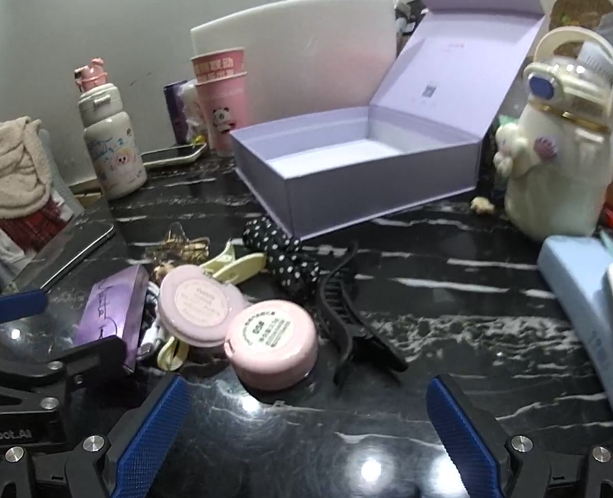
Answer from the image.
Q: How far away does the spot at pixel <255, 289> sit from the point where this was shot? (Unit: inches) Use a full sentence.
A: From the lens, the spot at pixel <255, 289> is about 8.9in away.
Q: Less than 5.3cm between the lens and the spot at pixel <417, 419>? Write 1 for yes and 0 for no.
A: 0
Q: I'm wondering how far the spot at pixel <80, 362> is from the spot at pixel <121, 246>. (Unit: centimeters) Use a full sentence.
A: The distance separating the spot at pixel <121, 246> and the spot at pixel <80, 362> is roughly 22.7cm.
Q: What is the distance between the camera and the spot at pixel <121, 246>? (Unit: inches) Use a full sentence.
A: The spot at pixel <121, 246> appears at a camera distance of 12.1in.
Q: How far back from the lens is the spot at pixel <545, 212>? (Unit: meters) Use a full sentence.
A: The camera sees the spot at pixel <545, 212> at a depth of 0.205m.
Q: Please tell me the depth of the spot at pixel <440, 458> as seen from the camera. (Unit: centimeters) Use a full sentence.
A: In this image, the depth of the spot at pixel <440, 458> is roughly 11.3cm.
